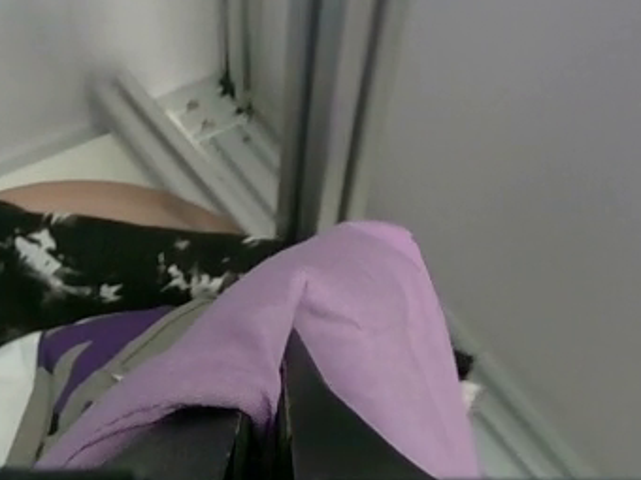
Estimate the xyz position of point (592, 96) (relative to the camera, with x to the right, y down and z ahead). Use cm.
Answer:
(13.6, -7.2, 37.9)

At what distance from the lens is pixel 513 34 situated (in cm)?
40.5

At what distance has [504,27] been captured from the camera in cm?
40.9

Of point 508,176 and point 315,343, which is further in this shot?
point 508,176

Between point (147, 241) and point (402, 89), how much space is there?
0.668ft

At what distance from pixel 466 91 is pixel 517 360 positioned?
0.21m

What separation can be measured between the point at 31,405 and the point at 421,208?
1.030 ft

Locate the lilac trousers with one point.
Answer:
(355, 307)

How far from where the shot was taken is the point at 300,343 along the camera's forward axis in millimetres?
135

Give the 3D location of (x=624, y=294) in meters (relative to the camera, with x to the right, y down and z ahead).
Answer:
(0.172, 0.031, 0.427)

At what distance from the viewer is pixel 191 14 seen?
673 mm

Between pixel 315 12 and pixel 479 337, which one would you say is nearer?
pixel 315 12

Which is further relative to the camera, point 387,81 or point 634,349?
point 634,349

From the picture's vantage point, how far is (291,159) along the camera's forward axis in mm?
388

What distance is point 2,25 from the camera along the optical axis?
1.856 feet

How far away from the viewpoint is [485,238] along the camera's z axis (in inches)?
20.25

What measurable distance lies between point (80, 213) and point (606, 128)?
0.30 metres

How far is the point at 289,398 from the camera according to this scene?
0.346 ft
